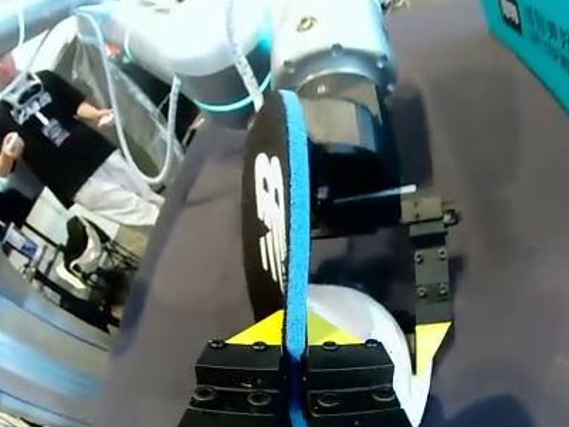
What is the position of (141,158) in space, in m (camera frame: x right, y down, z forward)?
(-1.281, -0.482, 2.418)

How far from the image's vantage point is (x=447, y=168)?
0.25 meters

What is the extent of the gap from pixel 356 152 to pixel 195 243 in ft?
1.06

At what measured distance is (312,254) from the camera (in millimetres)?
285

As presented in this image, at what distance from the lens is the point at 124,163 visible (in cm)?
124.5

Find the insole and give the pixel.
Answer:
(284, 210)

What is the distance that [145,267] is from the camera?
456 millimetres

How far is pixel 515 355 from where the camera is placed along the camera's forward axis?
0.445 ft

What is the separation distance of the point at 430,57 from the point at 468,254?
320mm

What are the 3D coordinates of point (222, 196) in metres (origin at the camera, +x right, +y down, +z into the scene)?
(-0.094, -0.025, 0.442)

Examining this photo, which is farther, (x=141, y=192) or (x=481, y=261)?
(x=141, y=192)

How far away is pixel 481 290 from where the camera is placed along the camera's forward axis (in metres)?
0.18

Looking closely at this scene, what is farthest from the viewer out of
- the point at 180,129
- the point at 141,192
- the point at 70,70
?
the point at 180,129

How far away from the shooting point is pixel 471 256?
7.65 inches

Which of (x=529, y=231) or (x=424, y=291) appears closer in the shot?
(x=424, y=291)

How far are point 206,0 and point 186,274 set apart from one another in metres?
0.33

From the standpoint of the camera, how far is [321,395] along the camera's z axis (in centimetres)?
7.0

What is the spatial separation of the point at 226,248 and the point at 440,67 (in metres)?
0.38
